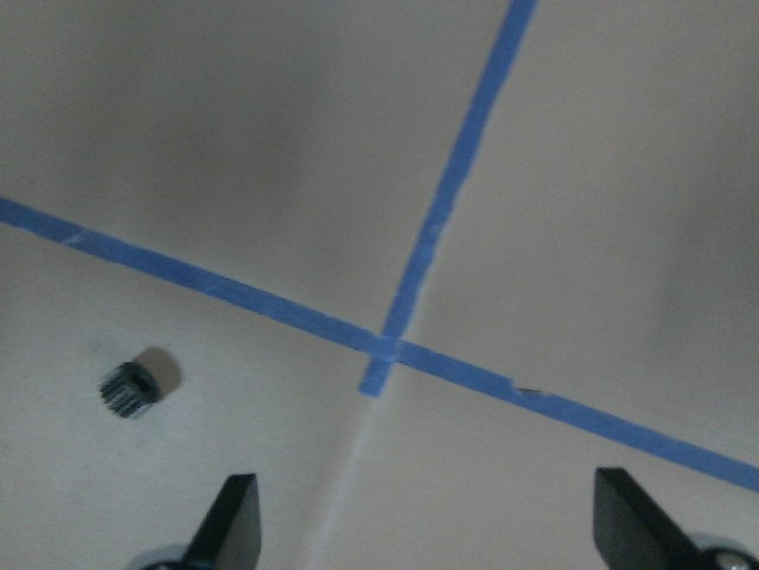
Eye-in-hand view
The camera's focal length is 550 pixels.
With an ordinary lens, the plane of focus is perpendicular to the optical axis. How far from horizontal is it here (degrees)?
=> 7
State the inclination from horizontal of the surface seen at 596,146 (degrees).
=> 0
